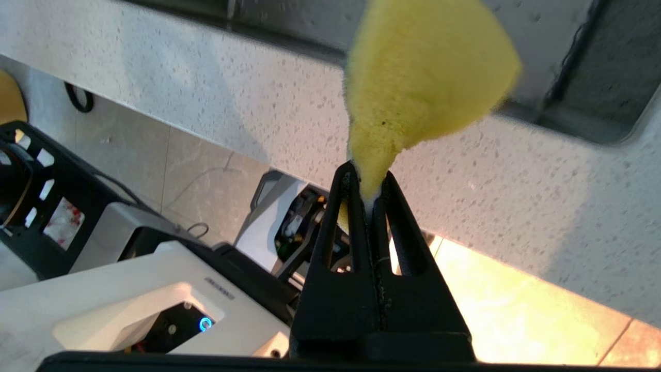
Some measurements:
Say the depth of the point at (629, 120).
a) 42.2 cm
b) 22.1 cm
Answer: b) 22.1 cm
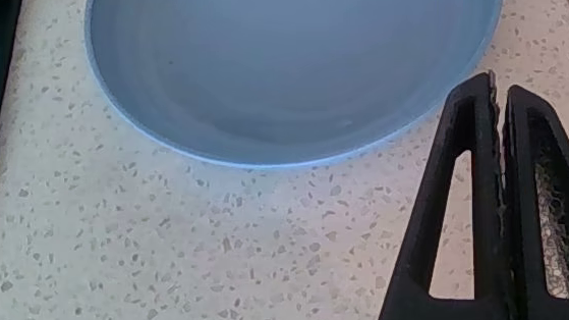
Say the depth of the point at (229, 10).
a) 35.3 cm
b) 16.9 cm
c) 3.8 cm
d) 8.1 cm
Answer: a) 35.3 cm
